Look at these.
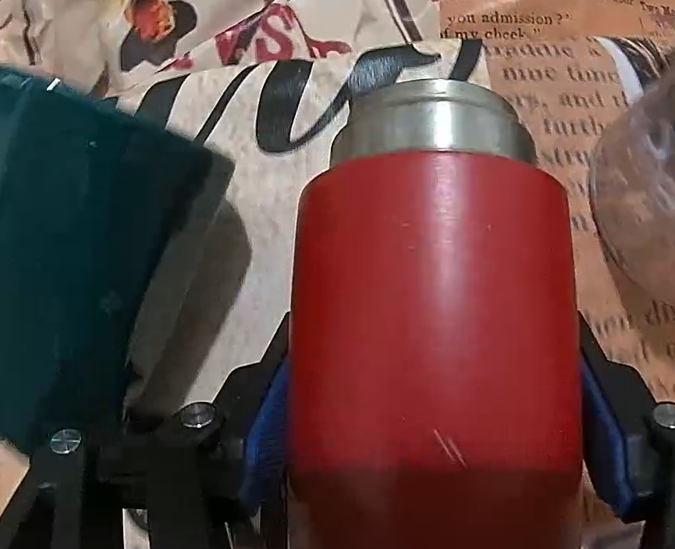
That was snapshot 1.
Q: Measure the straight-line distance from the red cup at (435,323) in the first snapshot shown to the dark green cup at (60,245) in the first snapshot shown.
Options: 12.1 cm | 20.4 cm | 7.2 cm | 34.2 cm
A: 7.2 cm
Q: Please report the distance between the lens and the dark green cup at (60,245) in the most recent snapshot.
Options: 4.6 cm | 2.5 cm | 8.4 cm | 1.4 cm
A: 8.4 cm
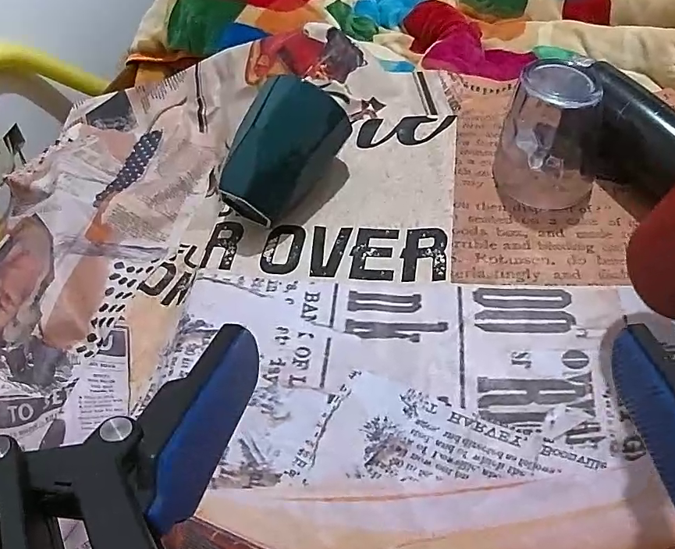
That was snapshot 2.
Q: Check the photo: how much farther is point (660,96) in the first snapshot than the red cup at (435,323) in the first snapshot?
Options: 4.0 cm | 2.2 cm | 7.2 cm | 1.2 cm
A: 2.2 cm
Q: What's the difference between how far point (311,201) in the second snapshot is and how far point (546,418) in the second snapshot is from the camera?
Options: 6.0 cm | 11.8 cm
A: 11.8 cm
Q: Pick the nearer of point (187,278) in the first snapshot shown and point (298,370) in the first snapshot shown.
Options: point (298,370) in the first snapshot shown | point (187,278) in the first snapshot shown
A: point (298,370) in the first snapshot shown
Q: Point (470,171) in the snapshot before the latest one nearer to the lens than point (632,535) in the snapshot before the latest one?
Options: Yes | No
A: Yes
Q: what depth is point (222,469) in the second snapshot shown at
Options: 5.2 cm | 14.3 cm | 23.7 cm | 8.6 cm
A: 23.7 cm
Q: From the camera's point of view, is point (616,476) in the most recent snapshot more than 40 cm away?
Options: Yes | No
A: No
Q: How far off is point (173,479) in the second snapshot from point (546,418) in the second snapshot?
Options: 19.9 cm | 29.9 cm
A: 19.9 cm
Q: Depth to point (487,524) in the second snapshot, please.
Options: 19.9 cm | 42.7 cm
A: 19.9 cm
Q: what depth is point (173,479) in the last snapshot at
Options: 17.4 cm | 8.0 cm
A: 8.0 cm
